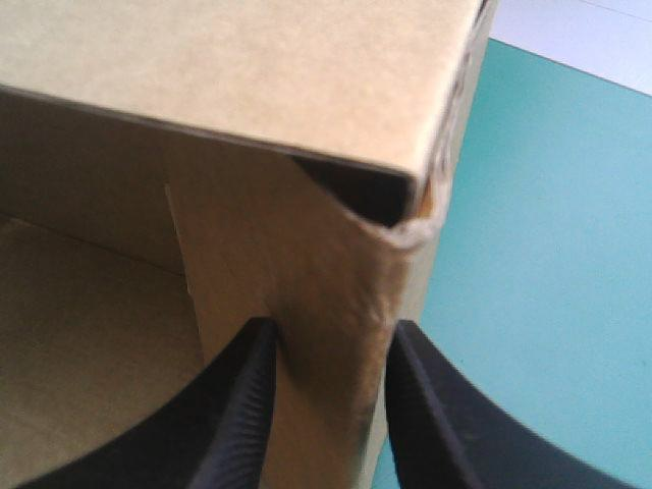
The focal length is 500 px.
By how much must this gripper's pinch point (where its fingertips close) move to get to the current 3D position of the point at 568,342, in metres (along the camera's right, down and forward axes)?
(0.131, 0.034, 0.152)

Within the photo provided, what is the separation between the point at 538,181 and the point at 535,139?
0.143 feet

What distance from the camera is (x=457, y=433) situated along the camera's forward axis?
0.242 feet

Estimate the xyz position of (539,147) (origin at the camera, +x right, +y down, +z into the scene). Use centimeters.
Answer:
(15.6, -5.4, 36.9)

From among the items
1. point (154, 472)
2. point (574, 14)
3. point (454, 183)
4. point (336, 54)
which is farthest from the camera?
point (574, 14)

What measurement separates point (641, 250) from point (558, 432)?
134 mm

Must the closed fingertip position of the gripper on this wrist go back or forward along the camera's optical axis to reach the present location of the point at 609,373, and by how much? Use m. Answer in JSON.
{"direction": "forward", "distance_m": 0.142}

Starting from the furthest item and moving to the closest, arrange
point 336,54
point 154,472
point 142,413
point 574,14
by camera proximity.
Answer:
point 574,14, point 142,413, point 336,54, point 154,472

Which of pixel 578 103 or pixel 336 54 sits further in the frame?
pixel 578 103

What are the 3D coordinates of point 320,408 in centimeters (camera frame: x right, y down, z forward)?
(-0.1, 4.5, 12.3)

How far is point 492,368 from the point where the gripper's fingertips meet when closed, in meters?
0.174

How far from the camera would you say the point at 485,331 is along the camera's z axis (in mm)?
279

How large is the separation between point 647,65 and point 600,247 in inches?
8.33

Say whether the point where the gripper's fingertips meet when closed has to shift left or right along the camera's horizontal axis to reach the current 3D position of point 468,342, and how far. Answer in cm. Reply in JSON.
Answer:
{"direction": "right", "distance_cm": 7.6}

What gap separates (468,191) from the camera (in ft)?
1.126

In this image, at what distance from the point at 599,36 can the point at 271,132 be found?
48.0 centimetres

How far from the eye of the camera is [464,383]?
0.090 metres

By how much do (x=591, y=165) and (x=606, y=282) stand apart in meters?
0.098

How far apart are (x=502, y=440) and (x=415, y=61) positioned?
63mm

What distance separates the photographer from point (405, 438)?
99mm

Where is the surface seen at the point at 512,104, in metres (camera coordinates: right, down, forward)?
(0.148, -0.092, 0.399)

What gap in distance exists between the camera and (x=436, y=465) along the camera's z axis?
0.249 ft

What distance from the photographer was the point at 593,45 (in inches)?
17.60

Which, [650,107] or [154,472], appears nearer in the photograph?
[154,472]

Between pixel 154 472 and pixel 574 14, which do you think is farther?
pixel 574 14

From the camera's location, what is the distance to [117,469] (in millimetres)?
62

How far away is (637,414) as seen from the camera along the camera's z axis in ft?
0.823
